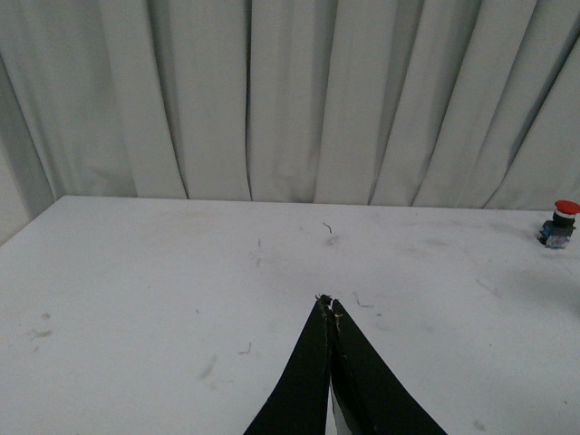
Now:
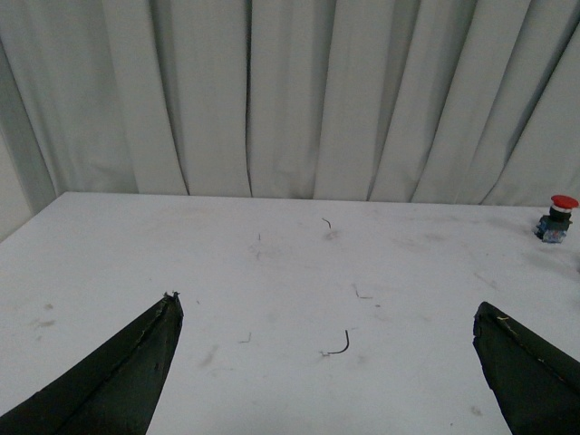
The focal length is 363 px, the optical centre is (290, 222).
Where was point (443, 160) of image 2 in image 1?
[445, 165]
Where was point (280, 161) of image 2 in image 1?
[280, 166]
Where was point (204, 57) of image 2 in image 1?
[203, 61]
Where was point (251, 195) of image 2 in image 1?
[251, 199]
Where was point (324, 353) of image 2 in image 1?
hidden
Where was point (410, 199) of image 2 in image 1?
[411, 203]
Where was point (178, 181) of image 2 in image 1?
[177, 185]
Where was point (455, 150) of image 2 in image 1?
[457, 155]
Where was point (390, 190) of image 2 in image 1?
[391, 194]
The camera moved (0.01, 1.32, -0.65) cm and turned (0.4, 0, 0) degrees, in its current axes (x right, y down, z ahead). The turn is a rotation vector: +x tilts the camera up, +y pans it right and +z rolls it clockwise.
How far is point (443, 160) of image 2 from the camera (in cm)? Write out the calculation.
In image 1: (445, 165)
Lens distortion: small
With the camera's turn undone = (445, 165) rotated by (-0.4, 0, 0) degrees = (445, 168)
Disparity in y = 168 − 160 = 8 px, too small to triangulate
Depth ≈ 64.4 cm
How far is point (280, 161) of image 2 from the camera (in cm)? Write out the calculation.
In image 1: (280, 166)
Lens distortion: small
With the camera's turn undone = (280, 166) rotated by (-0.4, 0, 0) degrees = (280, 169)
Disparity in y = 169 − 161 = 8 px, too small to triangulate
Depth ≈ 66.0 cm
